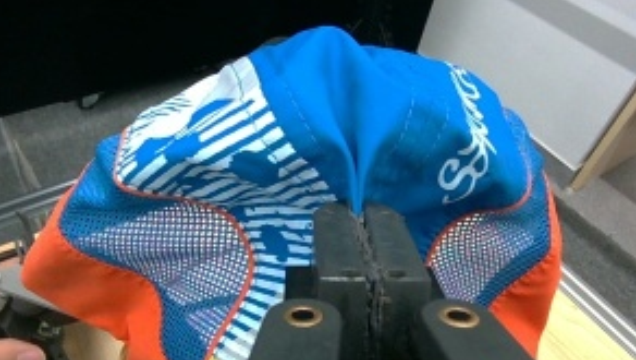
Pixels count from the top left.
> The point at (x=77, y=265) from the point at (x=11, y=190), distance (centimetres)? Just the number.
140.4
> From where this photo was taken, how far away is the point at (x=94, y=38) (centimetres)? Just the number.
135.2
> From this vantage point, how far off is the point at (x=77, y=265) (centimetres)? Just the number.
14.0
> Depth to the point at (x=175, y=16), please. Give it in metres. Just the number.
1.450
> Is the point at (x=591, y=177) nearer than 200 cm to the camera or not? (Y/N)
Y.
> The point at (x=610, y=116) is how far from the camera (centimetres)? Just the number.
132.3
